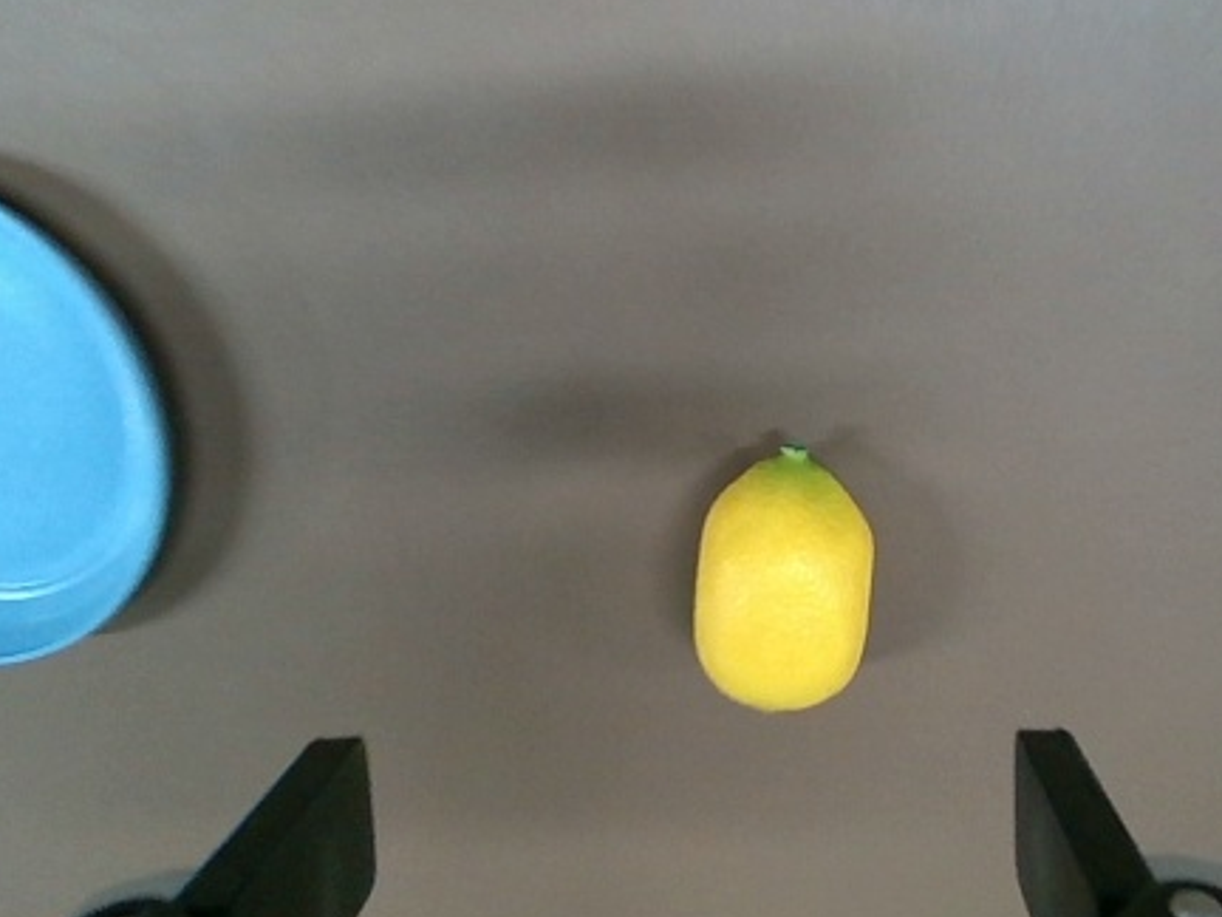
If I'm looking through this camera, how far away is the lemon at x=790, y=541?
34.0 centimetres

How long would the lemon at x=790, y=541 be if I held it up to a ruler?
8.7 centimetres

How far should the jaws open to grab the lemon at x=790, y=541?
5.4 centimetres

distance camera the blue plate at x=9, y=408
40.7 centimetres

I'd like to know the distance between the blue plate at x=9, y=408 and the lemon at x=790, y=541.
30.2 centimetres

